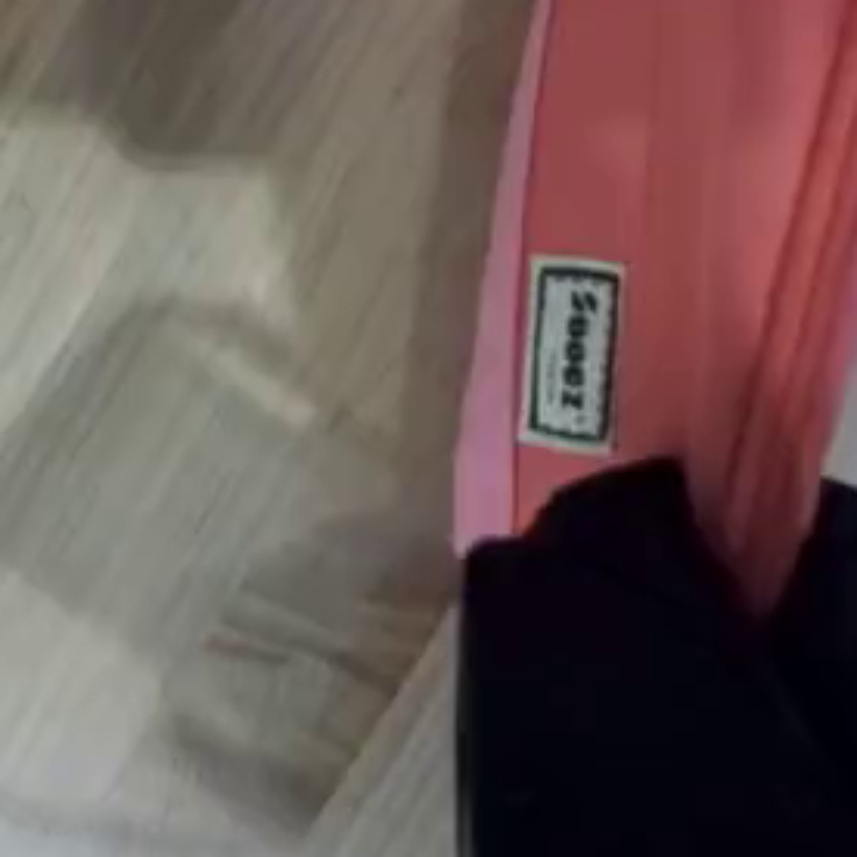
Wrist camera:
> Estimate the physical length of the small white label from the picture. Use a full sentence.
The actual length of the small white label is close to 3.0 centimeters.
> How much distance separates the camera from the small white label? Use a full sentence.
The small white label is at a depth of 17.6 centimeters.
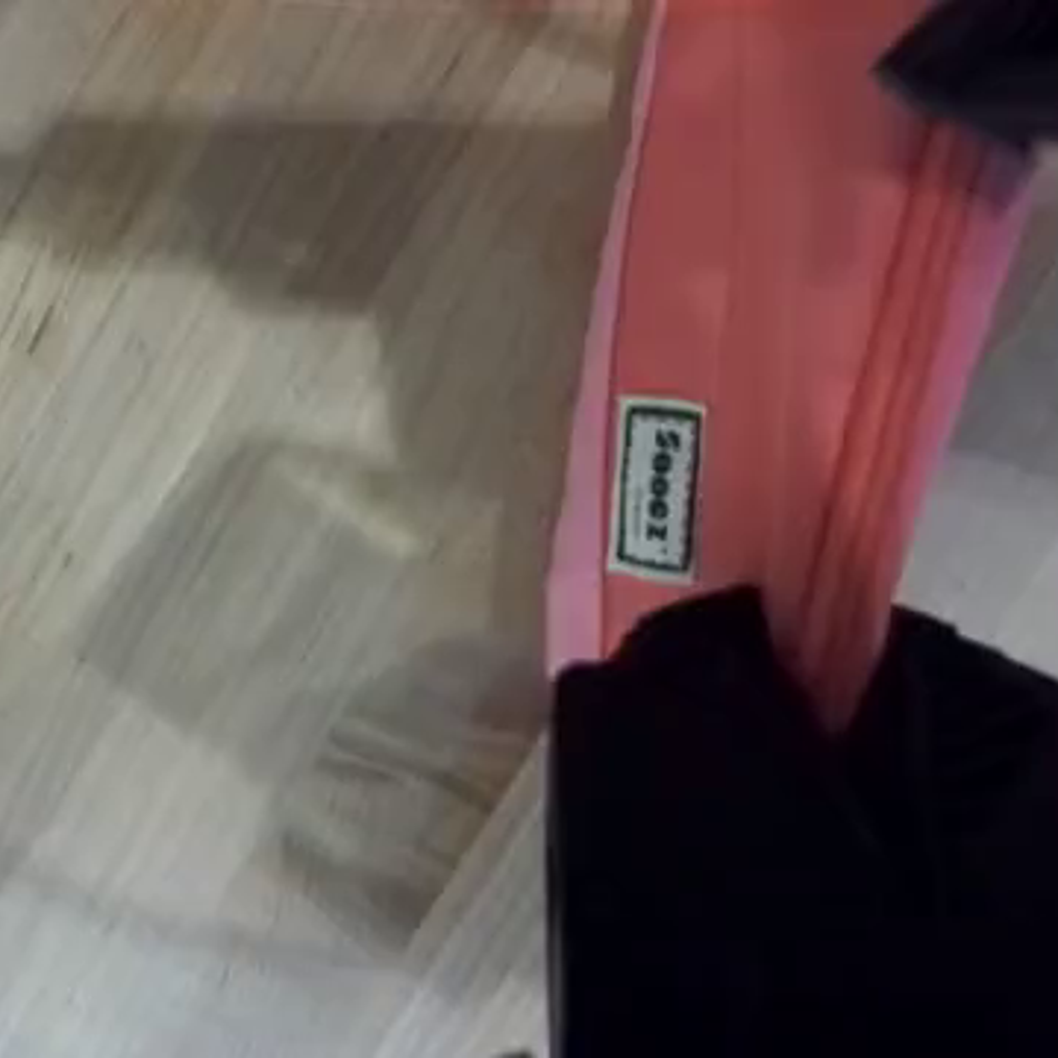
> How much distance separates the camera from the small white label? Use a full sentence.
The small white label is at a depth of 17.8 centimeters.
